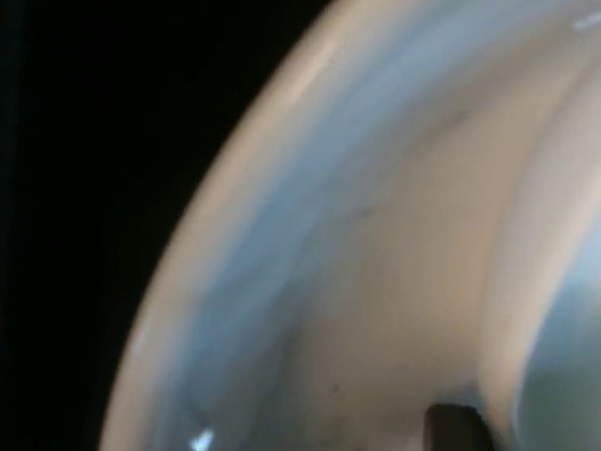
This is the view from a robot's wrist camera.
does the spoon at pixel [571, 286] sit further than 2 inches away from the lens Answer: Yes.
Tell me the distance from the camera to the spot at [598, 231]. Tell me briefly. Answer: About 4.3 inches.
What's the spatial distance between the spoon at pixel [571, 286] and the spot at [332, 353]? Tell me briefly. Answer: Around 1.4 inches.
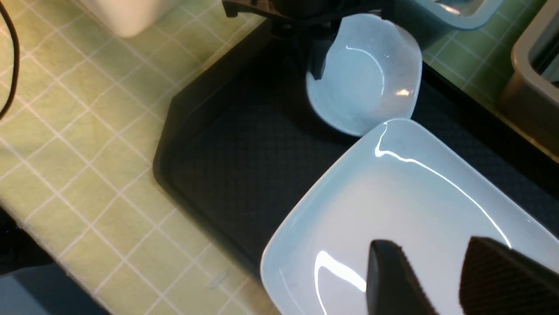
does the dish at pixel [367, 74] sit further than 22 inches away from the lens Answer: No.
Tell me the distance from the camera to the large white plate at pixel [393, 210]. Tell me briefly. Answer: About 15.4 inches.
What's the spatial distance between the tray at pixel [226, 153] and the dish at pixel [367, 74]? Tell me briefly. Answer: Around 6.7 inches.
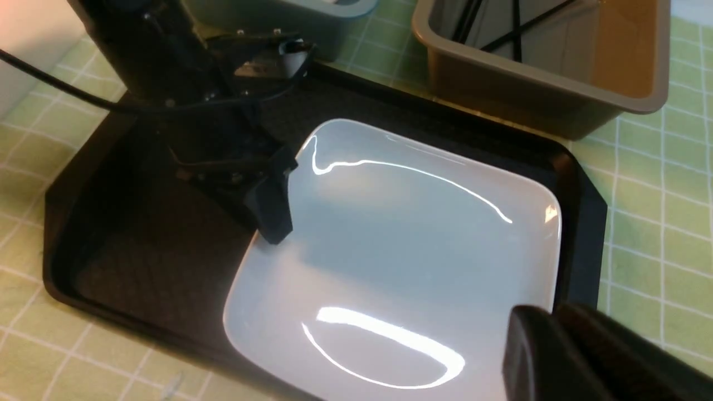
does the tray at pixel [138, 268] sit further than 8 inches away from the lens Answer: Yes.
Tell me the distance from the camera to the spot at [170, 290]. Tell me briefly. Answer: About 15.5 inches.
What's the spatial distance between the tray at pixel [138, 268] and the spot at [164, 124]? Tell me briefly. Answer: Around 5.6 inches.
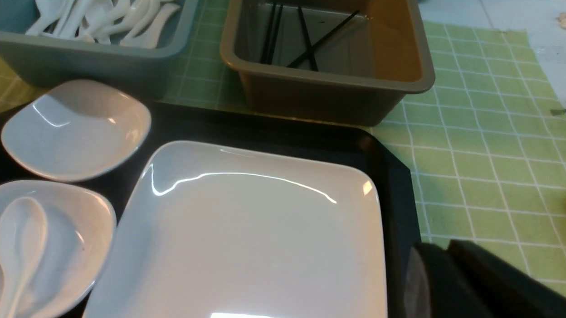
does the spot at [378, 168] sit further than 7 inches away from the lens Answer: Yes.
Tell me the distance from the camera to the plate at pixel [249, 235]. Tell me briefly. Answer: About 15.5 inches.
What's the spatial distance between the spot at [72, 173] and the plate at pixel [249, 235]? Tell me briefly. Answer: Around 7.3 inches.
